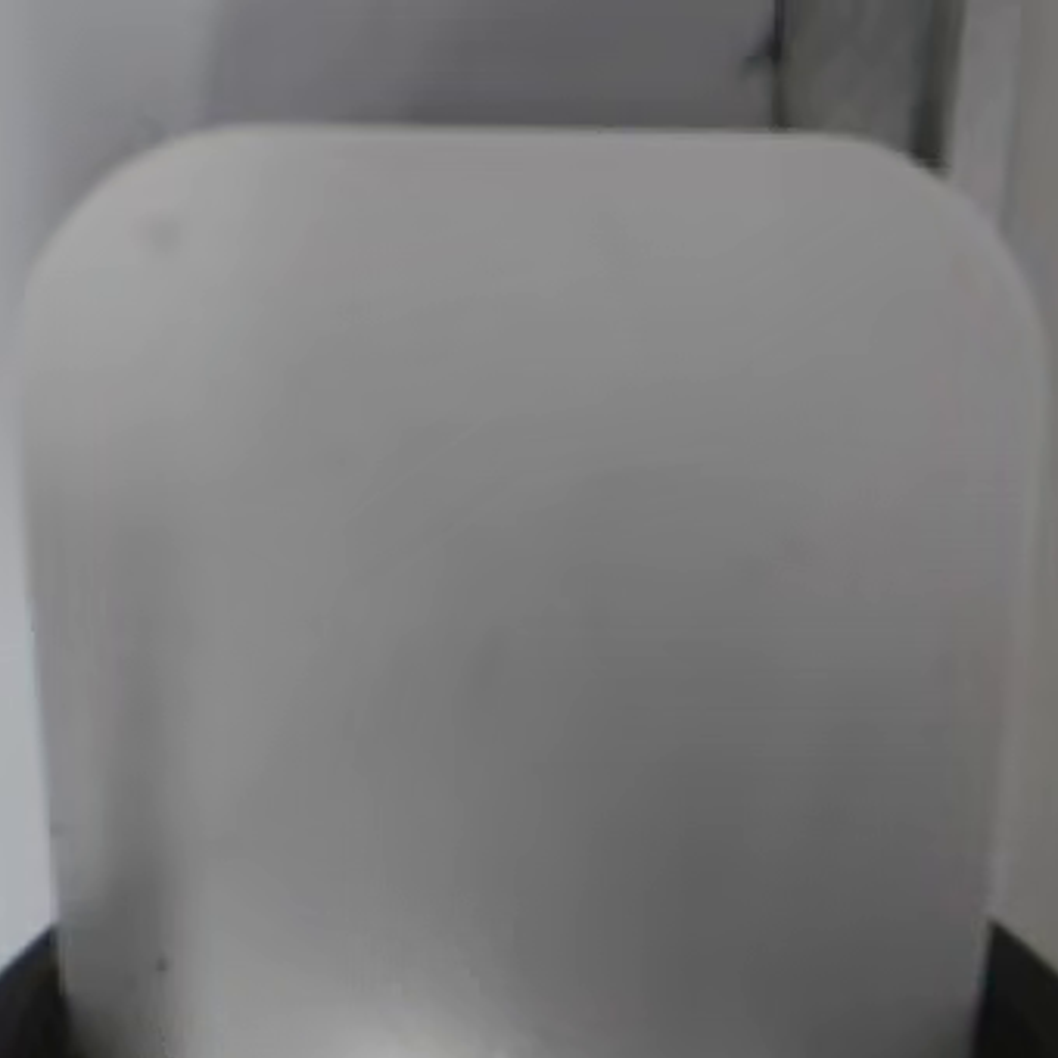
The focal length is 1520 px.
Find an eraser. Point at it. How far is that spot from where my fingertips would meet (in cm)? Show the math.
Where the fingertips would meet: pixel (515, 1010), depth ≈ 12.1 cm
Eraser: pixel (524, 717), depth ≈ 9.7 cm
Forward = object depth − fingertip depth = 9.7 − 12.1 = -2.4 cm
Right of the fingertips ≈ 0.1 cm
Down from the fingertips ≈ -2.4 cm
Straight-line distance = √(forward² + right² + down²) = √((-2.4)² + 0.1² + (-2.4)²) = 3.4 cm
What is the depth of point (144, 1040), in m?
0.103
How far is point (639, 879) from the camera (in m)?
0.100
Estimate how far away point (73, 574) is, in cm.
9.5
